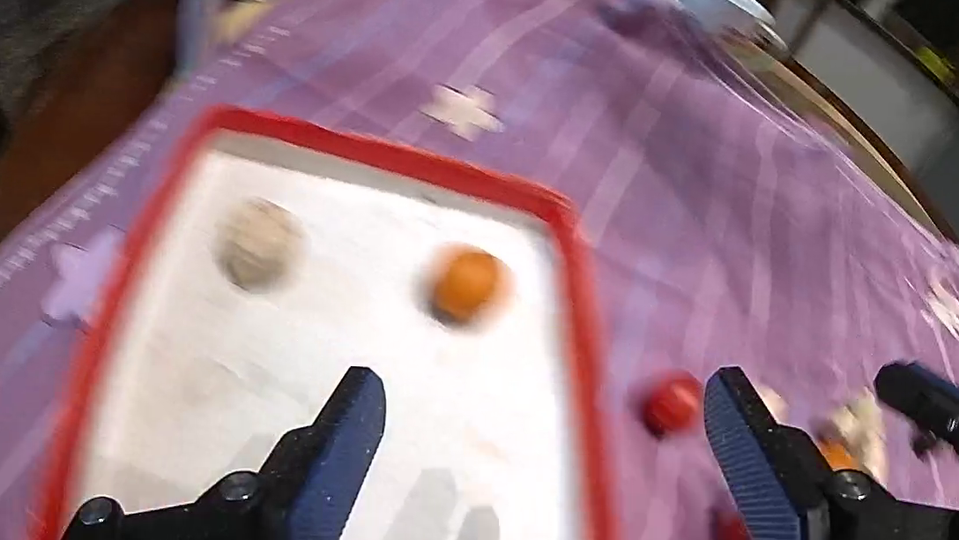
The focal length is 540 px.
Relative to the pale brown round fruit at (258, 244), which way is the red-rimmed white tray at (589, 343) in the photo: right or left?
right
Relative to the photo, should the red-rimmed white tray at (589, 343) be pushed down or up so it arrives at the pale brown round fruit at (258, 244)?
up
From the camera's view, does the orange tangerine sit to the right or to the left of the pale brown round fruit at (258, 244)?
right
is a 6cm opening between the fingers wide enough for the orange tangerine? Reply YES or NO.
YES
